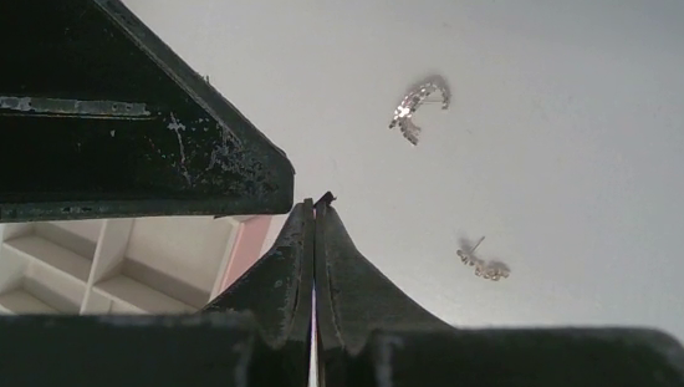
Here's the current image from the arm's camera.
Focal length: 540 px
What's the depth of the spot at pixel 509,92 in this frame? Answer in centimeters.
24.7 centimeters
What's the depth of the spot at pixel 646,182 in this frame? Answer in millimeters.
234 millimeters
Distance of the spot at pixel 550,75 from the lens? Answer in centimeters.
24.0 centimeters
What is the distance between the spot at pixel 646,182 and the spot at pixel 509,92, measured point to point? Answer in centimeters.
6.9 centimeters
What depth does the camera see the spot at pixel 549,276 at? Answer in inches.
10.0 inches
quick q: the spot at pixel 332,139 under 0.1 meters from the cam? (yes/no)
no
